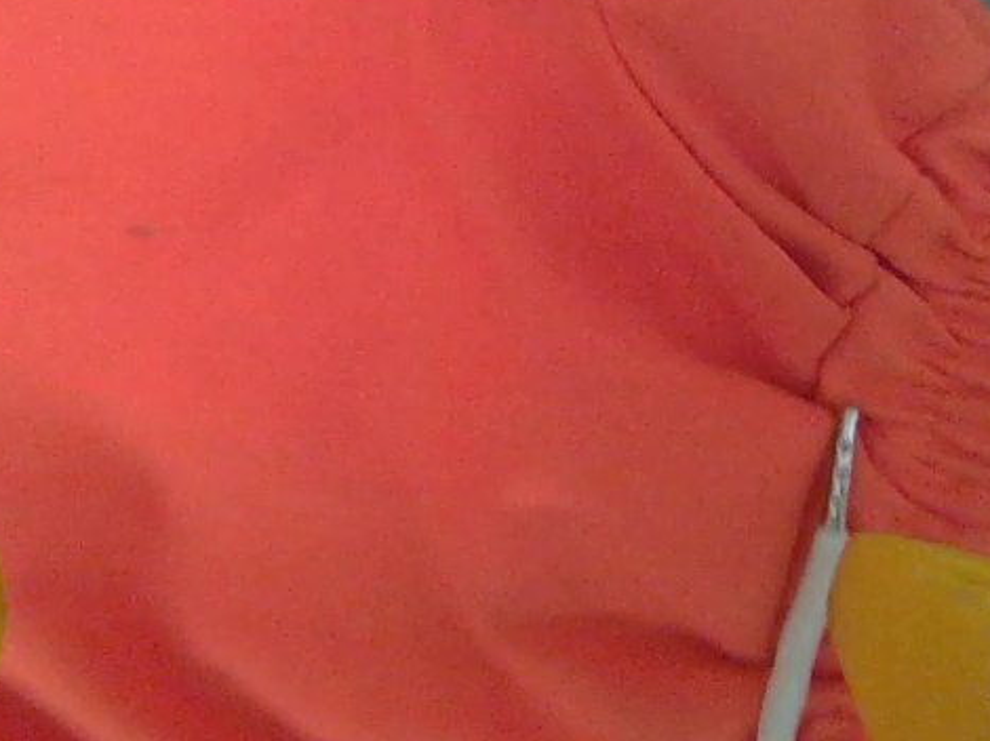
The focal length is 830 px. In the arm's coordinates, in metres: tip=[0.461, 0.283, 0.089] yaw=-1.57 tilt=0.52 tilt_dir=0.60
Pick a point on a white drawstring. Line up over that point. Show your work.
White drawstring: pixel (801, 634)
Going straight down, the gripper lands at: (520, 448)
Offset right in the image ≈ 0.047 m
Offset up in the image ≈ -0.027 m
Image right, in the arm's axes = (cos(yaw), sin(yaw)) = (cos(-1.57), sin(-1.57)) = (0.001, -1.000)
Image up, in the arm's axes = (-sin(yaw), cos(yaw)) = (1.000, 0.001)
Move = offset right × image right + offset up × image up = 0.047 × (0.001, -1.000) + (-0.027) × (1.000, 0.001) = (-0.027, -0.047) m
Goal = tip + move = (0.461, 0.283) + (-0.027, -0.047) = (0.434, 0.236) m
Length of the move = √((-0.027)² + (-0.047)²) = 0.054 m
Lined up before moving (within 0.02 m)? 0.054 ≥ 0.02, so no
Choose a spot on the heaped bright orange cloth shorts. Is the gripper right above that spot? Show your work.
Heaped bright orange cloth shorts: pixel (357, 209)
Going straight down, the gripper lands at: (520, 448)
Offset right in the image ≈ -0.031 m
Offset up in the image ≈ 0.044 m
Image right, in the arm's axes = (cos(yaw), sin(yaw)) = (cos(-1.57), sin(-1.57)) = (0.001, -1.000)
Image up, in the arm's axes = (-sin(yaw), cos(yaw)) = (1.000, 0.001)
Move = offset right × image right + offset up × image up = -0.031 × (0.001, -1.000) + 0.044 × (1.000, 0.001) = (0.044, 0.031) m
Goal = tip + move = (0.461, 0.283) + (0.044, 0.031) = (0.505, 0.314) m
Length of the move = √(0.044² + 0.031²) = 0.054 m
Lined up (within 0.02 m)? 0.054 ≥ 0.02, so no
